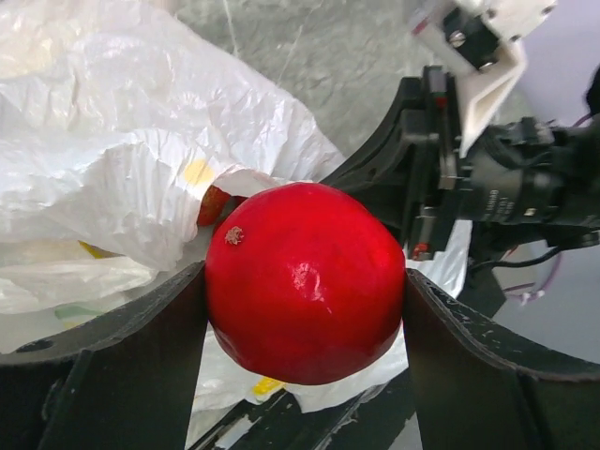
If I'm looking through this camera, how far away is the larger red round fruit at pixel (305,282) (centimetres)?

11.9 cm

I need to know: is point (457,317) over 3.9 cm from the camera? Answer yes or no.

yes

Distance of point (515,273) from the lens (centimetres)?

50.6 cm

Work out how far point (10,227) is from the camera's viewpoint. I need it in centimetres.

16.1 cm

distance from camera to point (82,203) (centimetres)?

17.0 cm

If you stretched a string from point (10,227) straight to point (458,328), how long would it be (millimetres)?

165 mm

